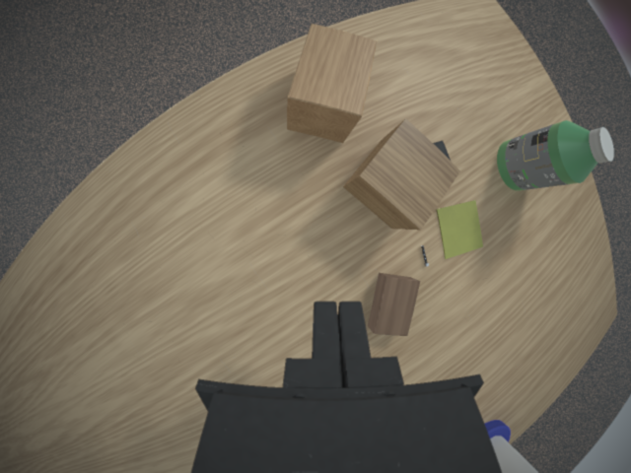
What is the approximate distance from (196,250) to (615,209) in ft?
9.575

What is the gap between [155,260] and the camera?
23.5 cm

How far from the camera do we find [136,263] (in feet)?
0.764

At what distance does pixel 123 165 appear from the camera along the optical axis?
22.7 centimetres

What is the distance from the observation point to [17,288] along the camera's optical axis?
21.3 cm

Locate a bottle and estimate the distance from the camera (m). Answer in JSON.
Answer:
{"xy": [553, 156], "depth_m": 0.184}

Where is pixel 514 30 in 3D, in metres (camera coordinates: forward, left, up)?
(0.268, -0.298, 0.311)

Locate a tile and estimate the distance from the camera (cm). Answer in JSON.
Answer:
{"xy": [459, 229], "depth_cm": 26.2}

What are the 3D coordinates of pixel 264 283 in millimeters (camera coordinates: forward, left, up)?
(246, 45, -42)

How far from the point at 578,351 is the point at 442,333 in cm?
32.9

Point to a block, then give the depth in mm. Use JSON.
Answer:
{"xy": [403, 178], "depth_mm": 194}

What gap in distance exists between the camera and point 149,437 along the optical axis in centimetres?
23.8

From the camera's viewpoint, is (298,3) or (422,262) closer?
(422,262)

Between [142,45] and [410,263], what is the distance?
63.14 inches

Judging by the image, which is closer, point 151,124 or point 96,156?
point 151,124

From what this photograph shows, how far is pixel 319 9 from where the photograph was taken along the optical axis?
1.113 meters

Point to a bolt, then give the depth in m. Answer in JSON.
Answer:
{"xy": [424, 255], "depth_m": 0.258}

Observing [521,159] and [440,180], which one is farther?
[521,159]

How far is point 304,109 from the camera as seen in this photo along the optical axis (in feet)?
0.625

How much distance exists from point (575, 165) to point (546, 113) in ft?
0.592

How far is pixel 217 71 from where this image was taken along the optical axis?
3.549 feet
